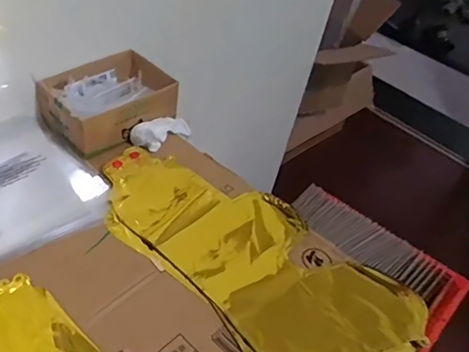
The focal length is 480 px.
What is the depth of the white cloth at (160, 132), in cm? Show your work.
Endpoints: (132, 144), (184, 120)
Real size: about 9.1 cm
Size in pixels = sqrt((184 - 132)^2 + (144 - 120)^2) = 57 px
Depth = focal length * real size / size in pixels = 480 * 9.1 / 57 = 76.6 cm
